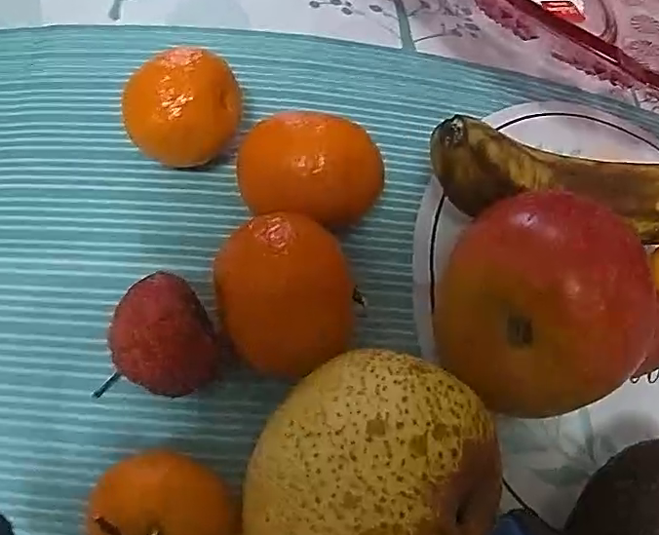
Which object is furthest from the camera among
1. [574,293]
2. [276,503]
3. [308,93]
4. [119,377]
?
[308,93]

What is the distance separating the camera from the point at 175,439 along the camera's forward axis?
0.555ft

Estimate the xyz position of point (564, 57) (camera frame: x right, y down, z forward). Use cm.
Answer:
(10.0, -8.9, 22.8)

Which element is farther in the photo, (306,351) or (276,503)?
(306,351)

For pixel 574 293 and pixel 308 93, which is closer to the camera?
pixel 574 293

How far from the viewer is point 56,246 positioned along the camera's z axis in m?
0.19

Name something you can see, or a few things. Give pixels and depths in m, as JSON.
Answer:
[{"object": "speckled pear", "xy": [370, 491], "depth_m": 0.118}, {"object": "small tangerine", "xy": [162, 523], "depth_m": 0.129}, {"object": "red apple", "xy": [547, 301], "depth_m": 0.151}, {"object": "browned banana", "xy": [621, 185], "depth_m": 0.202}, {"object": "lychee", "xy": [162, 333], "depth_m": 0.153}]

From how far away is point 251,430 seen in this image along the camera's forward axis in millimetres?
175

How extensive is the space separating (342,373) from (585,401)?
7.7cm

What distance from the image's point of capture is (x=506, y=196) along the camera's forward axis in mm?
180

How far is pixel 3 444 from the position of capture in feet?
0.51

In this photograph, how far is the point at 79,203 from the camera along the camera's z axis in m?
0.19

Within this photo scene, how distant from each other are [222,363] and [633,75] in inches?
6.67

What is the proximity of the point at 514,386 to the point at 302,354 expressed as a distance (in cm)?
6.0

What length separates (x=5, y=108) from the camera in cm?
20.5

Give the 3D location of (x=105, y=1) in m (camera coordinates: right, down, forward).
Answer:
(-0.094, -0.122, 0.236)

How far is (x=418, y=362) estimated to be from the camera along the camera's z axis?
14.3cm

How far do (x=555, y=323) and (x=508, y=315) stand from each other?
0.01 m
